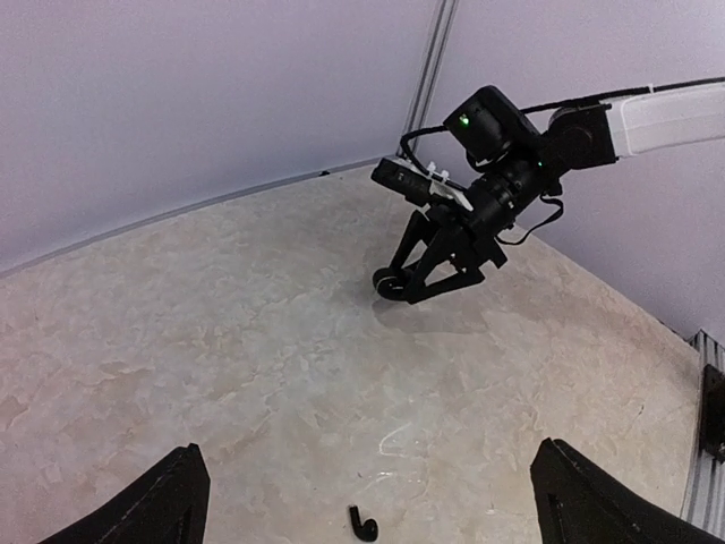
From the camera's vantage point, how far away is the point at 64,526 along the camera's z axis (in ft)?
0.611

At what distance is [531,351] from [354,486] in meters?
0.270

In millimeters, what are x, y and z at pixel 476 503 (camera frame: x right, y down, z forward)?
(91, 187, 279)

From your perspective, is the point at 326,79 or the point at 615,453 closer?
the point at 615,453

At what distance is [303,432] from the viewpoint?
30.6cm

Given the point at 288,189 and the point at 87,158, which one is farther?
the point at 288,189

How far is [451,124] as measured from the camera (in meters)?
0.380

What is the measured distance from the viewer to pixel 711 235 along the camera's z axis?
0.506m

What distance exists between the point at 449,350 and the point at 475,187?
172mm

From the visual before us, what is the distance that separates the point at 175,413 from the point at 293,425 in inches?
3.91

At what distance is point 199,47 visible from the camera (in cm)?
42.5

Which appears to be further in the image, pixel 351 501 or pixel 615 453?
pixel 615 453

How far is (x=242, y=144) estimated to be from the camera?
570 millimetres

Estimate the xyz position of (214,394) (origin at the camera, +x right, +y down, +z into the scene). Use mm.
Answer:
(-126, 103, 313)

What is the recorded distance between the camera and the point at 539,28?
59.4cm

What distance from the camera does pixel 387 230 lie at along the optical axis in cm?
57.9

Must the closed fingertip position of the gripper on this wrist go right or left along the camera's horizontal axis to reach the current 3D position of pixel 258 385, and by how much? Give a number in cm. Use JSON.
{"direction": "left", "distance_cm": 9.2}

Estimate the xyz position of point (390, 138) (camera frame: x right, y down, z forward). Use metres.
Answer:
(0.057, -0.289, 0.833)

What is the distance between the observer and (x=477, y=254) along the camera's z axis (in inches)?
14.98

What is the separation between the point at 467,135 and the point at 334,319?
0.233 meters

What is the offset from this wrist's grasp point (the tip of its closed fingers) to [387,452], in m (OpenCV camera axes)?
(0.019, 0.096, 0.211)

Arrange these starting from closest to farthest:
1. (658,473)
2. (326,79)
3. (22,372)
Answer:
(22,372), (658,473), (326,79)

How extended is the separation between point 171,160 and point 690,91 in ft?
1.999

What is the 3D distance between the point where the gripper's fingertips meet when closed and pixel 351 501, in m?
0.210

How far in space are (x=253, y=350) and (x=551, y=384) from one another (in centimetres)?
31.8

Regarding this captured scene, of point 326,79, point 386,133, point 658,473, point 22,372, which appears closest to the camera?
point 22,372

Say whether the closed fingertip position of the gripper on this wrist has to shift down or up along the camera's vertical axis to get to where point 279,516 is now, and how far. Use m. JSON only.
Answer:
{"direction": "down", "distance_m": 0.122}
